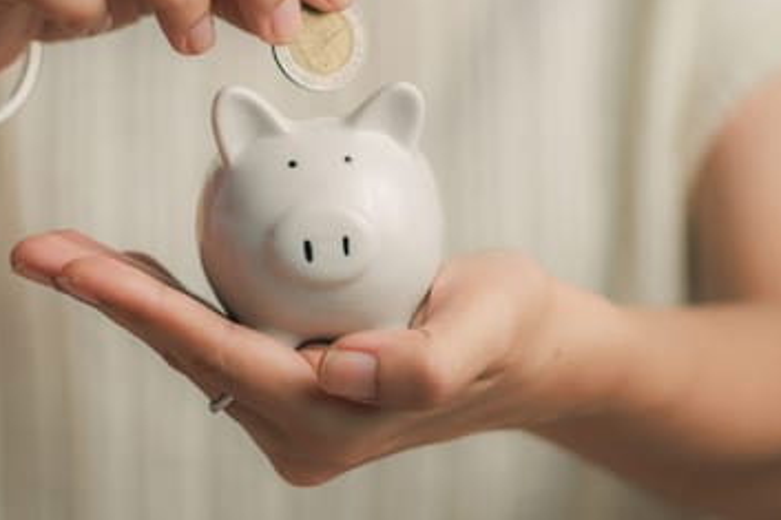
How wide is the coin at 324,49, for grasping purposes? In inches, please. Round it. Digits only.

1

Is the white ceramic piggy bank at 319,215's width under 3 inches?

yep

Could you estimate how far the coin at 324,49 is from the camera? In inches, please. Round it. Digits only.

28

